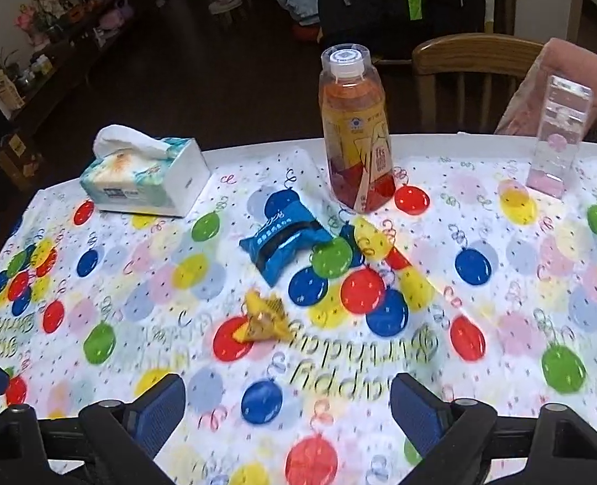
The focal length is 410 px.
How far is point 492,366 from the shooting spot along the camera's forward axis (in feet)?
1.061

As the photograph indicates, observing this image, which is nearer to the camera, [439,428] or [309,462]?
[439,428]

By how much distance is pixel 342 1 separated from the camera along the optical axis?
58.42 inches

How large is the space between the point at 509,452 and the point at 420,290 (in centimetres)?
29.3

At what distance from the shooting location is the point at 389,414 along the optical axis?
1.050 ft

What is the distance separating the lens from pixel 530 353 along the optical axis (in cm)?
32.2

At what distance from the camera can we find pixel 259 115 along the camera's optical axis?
1.874 metres

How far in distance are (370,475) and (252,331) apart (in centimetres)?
16.7

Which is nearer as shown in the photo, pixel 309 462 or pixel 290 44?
pixel 309 462

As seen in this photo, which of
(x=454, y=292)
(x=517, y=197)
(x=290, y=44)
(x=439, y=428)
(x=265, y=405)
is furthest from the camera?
(x=290, y=44)

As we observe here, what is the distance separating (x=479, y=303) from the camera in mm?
365

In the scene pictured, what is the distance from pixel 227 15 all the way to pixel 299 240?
2.968 m

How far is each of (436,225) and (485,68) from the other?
0.441m

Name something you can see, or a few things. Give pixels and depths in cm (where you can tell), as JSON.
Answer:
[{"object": "small yellow packet", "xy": [265, 323], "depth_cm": 36.6}, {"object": "blue packet", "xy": [285, 240], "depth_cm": 42.0}, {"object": "juice bottle", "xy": [357, 130], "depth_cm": 37.5}, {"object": "tissue box", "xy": [144, 180], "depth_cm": 47.1}, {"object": "dotted tablecloth", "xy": [486, 345], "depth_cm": 33.7}, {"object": "clear box", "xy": [558, 136]}]

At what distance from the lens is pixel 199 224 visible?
50.0 cm

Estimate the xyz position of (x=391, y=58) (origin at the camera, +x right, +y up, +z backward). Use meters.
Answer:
(0.427, 0.859, -1.748)

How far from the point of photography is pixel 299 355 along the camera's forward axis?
14.61 inches

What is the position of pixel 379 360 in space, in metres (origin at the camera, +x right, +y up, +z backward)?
(0.072, -0.104, -0.353)
